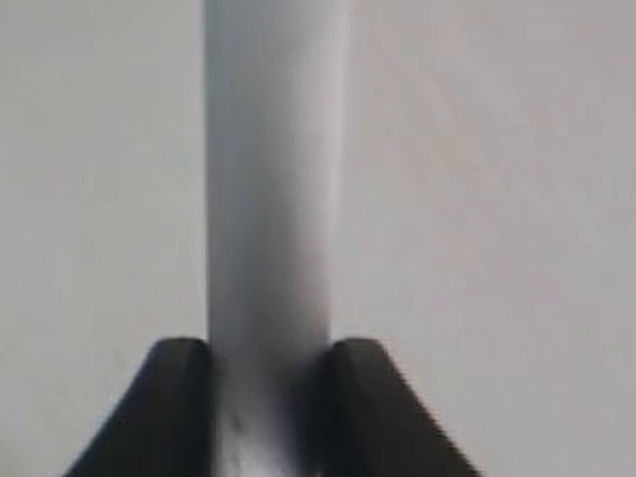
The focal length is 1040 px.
- What depth does the camera see the surface at (416, 24) at?
- 22.1 centimeters
- Are the camera and the surface at (490, 319) separated by more than 19 centimeters? Answer yes or no.
- yes
- Compute the depth of the surface at (586, 128) in camera coordinates.
- 21.8 centimeters
- How far back from the lens is the surface at (217, 429)?
- 11.5 centimeters
- Distance between the surface at (416, 24) and the surface at (490, 319) please
- 6.8 centimeters
- what is distance between the surface at (58, 51) and the surface at (586, 128)
- 12.5 centimeters
- How far does the camera sit from the surface at (58, 51)?
- 25.0 centimeters
- What's the distance from my viewpoint to the surface at (365, 442)?
- 9.5 centimeters
